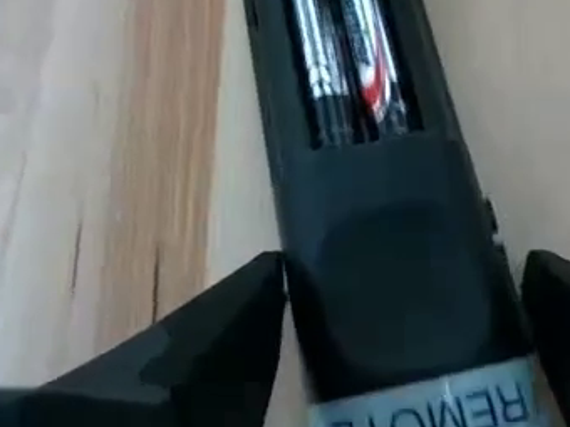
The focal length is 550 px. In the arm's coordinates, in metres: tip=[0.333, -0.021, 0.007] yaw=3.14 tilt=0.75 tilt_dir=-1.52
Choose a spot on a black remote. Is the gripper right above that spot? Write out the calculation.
Black remote: at (378, 210)
Going straight down, the gripper lands at: (406, 275)
Error right in the image ≈ -0.006 m
Error up in the image ≈ 0.006 m
Image right, in the arm's axes = (cos(yaw), sin(yaw)) = (cos(3.14), sin(3.14)) = (-1.000, 0.002)
Image up, in the arm's axes = (-sin(yaw), cos(yaw)) = (-0.002, -1.000)
Move = error right × image right + error up × image up = -0.006 × (-1.000, 0.002) + 0.006 × (-0.002, -1.000) = (0.006, -0.006) m
New position = tip + move = (0.333, -0.021) + (0.006, -0.006) = (0.339, -0.027) m
Distance to move = √(0.006² + (-0.006)²) = 0.008 m
Lined up (within 0.02 m)? 0.008 < 0.02, so yes
